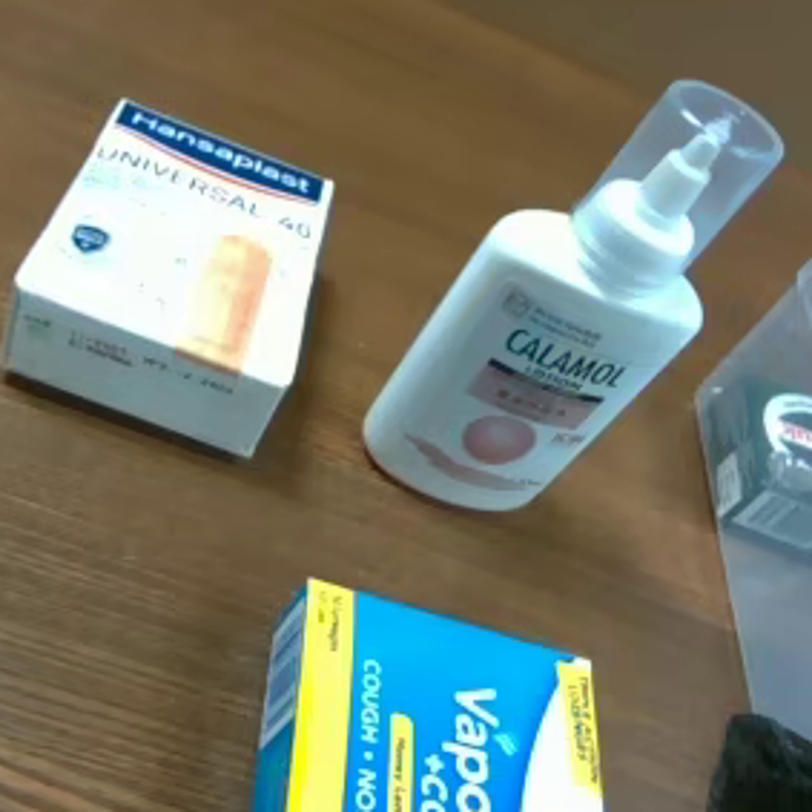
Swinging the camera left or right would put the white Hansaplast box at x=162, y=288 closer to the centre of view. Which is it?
left

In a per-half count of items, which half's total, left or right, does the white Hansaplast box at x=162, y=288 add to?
left

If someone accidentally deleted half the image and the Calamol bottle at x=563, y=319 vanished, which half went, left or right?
right

